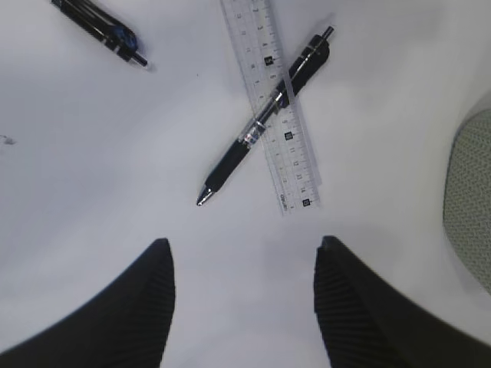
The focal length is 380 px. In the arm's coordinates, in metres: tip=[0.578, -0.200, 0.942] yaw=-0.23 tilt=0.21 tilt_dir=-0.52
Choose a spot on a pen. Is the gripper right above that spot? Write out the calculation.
Pen: pixel (106, 28)
Going straight down, the gripper lands at: (194, 106)
Gap right in the image ≈ -0.047 m
Gap up in the image ≈ 0.048 m
Image right, in the arm's axes = (cos(yaw), sin(yaw)) = (cos(-0.23), sin(-0.23)) = (0.974, -0.228)
Image up, in the arm's axes = (-sin(yaw), cos(yaw)) = (0.228, 0.974)
Move = gap right × image right + gap up × image up = -0.047 × (0.974, -0.228) + 0.048 × (0.228, 0.974) = (-0.035, 0.057) m
Goal = tip + move = (0.578, -0.200) + (-0.035, 0.057) = (0.543, -0.143) m
Length of the move = √((-0.035)² + 0.057²) = 0.067 m
Lined up (within 0.02 m)? 0.067 ≥ 0.02, so no
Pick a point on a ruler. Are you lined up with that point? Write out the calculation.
Ruler: pixel (249, 18)
Going straight down, the gripper lands at: (194, 106)
Gap right in the image ≈ 0.037 m
Gap up in the image ≈ 0.052 m
Image right, in the arm's axes = (cos(yaw), sin(yaw)) = (cos(-0.23), sin(-0.23)) = (0.974, -0.228)
Image up, in the arm's axes = (-sin(yaw), cos(yaw)) = (0.228, 0.974)
Move = gap right × image right + gap up × image up = 0.037 × (0.974, -0.228) + 0.052 × (0.228, 0.974) = (0.048, 0.042) m
Goal = tip + move = (0.578, -0.200) + (0.048, 0.042) = (0.626, -0.158) m
Length of the move = √(0.048² + 0.042²) = 0.064 m
Lined up (within 0.02 m)? 0.064 ≥ 0.02, so no
